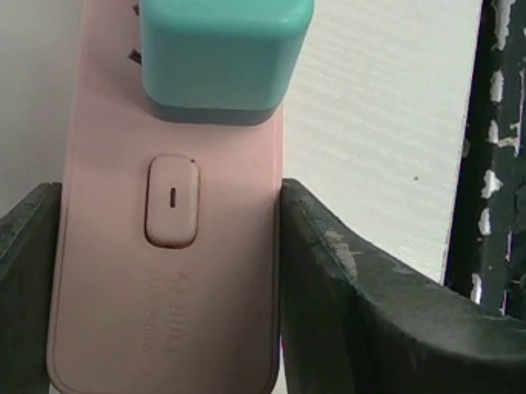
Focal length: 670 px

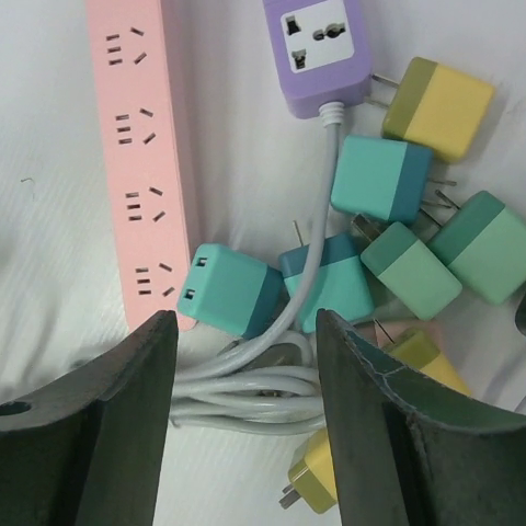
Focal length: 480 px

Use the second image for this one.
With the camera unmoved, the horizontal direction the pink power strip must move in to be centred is right.
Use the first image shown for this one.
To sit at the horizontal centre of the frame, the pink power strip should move right.
